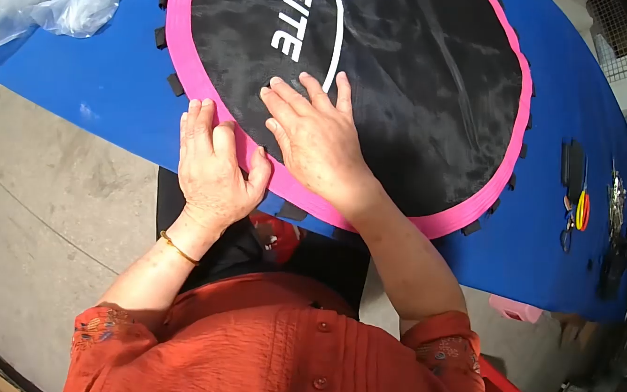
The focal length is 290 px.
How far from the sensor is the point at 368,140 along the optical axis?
1.312 feet

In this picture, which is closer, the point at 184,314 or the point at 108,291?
the point at 108,291

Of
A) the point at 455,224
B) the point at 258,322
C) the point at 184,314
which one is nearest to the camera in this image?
the point at 258,322

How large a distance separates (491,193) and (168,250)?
51.8 centimetres

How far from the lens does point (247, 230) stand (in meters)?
0.575

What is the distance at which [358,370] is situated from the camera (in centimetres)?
22.6

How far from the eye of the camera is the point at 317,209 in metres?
0.383

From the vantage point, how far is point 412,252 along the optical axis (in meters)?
0.324

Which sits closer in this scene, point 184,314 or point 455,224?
point 184,314

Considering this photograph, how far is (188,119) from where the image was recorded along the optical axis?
1.095 ft

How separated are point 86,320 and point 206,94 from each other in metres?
0.336

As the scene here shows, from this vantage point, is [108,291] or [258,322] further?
[108,291]

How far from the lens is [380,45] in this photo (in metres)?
0.405

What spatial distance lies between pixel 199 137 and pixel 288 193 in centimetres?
13.5

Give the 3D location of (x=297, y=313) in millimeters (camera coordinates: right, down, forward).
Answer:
(-13, 118, 273)

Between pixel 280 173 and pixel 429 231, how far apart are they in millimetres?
238

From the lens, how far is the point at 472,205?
0.430 meters

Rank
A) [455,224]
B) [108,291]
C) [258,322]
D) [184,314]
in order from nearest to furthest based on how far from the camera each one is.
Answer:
[258,322], [108,291], [184,314], [455,224]

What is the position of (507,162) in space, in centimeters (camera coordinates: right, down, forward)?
(38.8, -5.3, 47.9)

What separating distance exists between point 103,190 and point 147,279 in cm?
90.6

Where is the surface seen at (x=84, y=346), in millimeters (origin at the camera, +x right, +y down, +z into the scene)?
(-235, 175, 208)

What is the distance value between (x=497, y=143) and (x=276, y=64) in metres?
0.427

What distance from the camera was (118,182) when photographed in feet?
3.158
